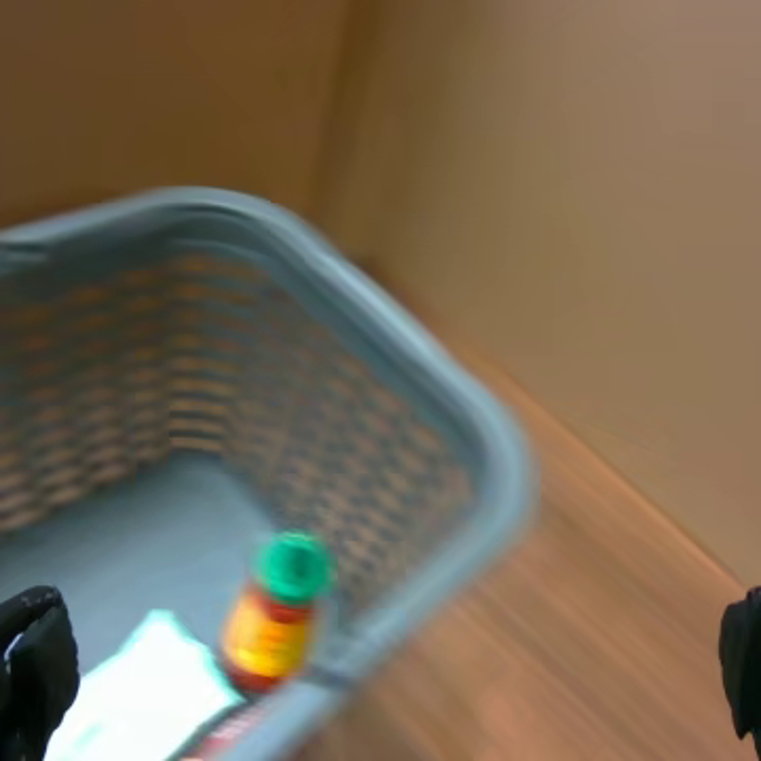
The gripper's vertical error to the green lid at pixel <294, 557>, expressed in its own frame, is 20.1 cm down.
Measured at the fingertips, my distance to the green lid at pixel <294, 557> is 32.7 cm.
